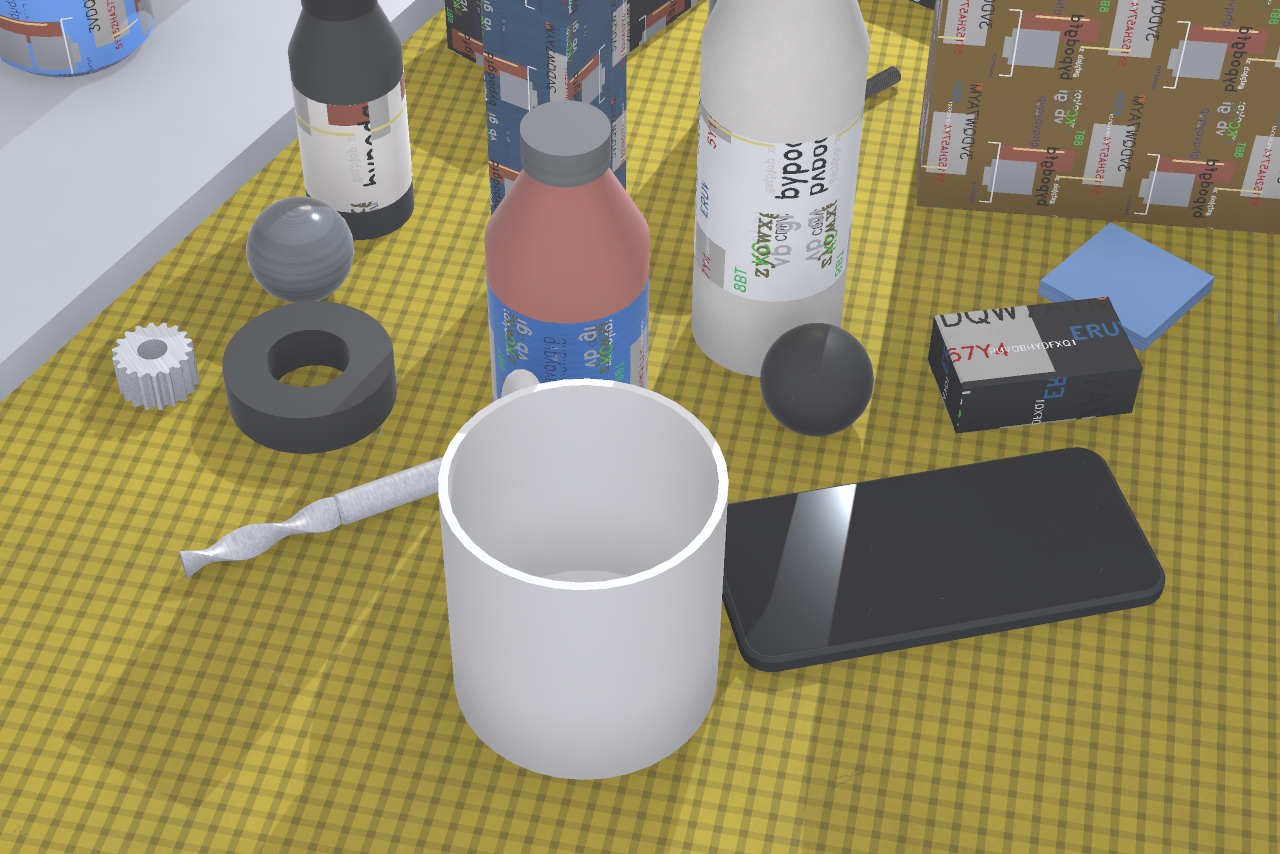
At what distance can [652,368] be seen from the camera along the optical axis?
2.771 ft

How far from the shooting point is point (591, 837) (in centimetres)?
69.1

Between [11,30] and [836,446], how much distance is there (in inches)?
15.96

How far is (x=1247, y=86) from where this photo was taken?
855 mm

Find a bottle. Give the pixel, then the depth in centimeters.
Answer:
(567,258), 71.5 centimeters

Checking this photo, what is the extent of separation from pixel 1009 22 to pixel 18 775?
18.36 inches

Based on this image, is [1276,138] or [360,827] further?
[1276,138]

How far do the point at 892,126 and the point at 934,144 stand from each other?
0.067 m

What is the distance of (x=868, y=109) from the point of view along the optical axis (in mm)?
965

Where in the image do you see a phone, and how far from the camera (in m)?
[932, 558], 0.765 m

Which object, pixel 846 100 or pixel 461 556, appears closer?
pixel 461 556

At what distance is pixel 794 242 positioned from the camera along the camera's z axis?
0.793 meters

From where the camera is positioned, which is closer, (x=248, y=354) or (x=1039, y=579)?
(x=1039, y=579)

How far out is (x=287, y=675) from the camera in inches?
28.96

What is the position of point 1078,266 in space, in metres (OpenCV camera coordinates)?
(0.180, -0.066, 0.879)

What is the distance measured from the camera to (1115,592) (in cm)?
75.5

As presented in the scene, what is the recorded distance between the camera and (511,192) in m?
0.724

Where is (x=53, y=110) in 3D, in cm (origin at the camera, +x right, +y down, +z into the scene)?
(-25.4, -13.7, 93.1)

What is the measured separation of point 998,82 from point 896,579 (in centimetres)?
22.8
